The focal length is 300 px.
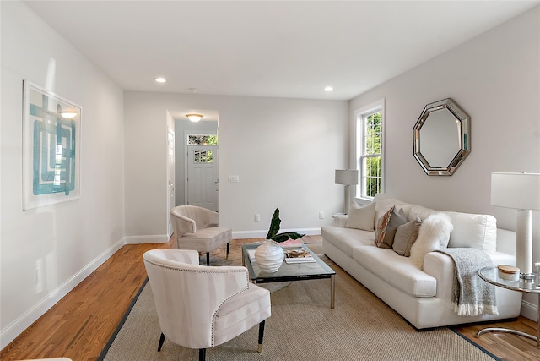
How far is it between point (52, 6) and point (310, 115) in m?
4.12

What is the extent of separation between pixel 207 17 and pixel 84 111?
1.95m

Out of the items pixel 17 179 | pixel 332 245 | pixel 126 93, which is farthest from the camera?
pixel 126 93

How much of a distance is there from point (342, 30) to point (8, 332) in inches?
145

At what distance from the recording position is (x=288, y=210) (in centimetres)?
562

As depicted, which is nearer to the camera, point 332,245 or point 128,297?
point 128,297

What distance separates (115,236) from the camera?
459 centimetres

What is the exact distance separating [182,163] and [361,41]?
578 centimetres

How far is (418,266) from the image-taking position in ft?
8.38

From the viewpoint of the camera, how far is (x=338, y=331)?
2.33m

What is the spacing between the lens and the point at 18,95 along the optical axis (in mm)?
2293

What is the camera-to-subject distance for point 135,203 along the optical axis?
507cm

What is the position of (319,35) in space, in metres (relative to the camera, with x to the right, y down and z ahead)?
(0.49, -1.43, 2.96)

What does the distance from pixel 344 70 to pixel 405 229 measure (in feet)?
7.36

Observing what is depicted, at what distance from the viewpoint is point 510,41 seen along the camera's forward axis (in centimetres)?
267

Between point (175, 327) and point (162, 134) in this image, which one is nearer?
point (175, 327)

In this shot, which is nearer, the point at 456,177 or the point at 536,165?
the point at 536,165

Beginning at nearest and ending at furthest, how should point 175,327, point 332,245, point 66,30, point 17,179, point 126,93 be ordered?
point 175,327, point 17,179, point 66,30, point 332,245, point 126,93

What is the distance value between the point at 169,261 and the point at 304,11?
221 centimetres

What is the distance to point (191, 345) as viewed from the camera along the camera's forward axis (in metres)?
1.75

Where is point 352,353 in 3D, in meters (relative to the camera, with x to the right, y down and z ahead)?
(0.56, 1.18, 2.05)

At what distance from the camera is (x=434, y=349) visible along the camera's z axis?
82.3 inches

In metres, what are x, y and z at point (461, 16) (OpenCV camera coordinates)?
(1.66, -1.42, 2.60)
